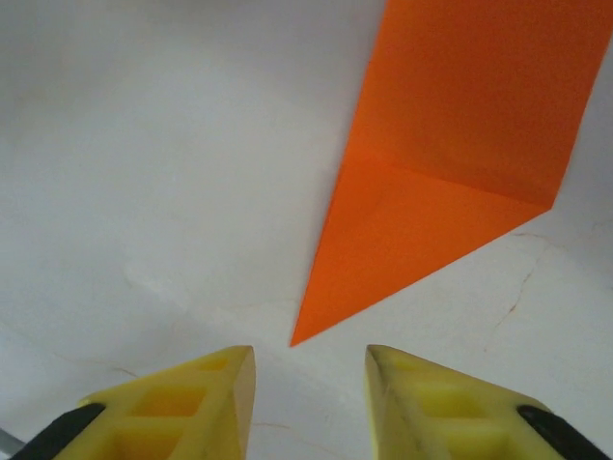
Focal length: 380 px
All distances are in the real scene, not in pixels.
So how far is the spot at (343, 446) from the spot at (518, 34)?
21.0 cm
Give me the depth of the orange paper seen at (452, 142).
17.2 cm
What's the depth to the spot at (295, 35)?
17.4 cm
what is distance of the spot at (600, 416) to the camera
17.8 cm
